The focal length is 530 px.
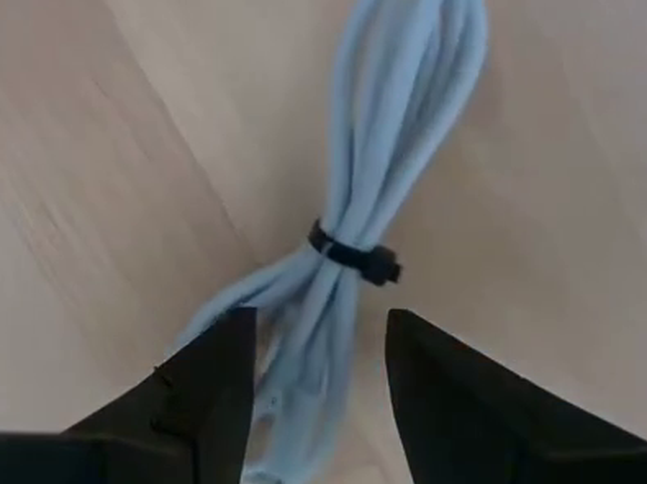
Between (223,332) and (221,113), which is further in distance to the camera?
(221,113)

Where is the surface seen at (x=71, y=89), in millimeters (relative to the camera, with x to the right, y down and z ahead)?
(-60, -36, 120)

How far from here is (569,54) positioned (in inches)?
4.60

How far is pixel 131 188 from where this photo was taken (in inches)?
4.77

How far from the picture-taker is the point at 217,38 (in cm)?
11.7

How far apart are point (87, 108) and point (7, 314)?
5.6 cm

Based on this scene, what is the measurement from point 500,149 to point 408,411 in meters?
0.061

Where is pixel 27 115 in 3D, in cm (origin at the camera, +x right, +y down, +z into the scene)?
(-7.2, -3.1, 12.1)

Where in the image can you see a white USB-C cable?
(375, 221)

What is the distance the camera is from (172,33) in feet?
0.385

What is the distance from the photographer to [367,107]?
113 millimetres

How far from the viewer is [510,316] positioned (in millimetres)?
127

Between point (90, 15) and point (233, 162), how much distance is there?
0.048m

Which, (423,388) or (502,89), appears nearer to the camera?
(423,388)

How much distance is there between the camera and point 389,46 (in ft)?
0.367

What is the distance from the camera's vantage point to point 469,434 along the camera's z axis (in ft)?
0.239
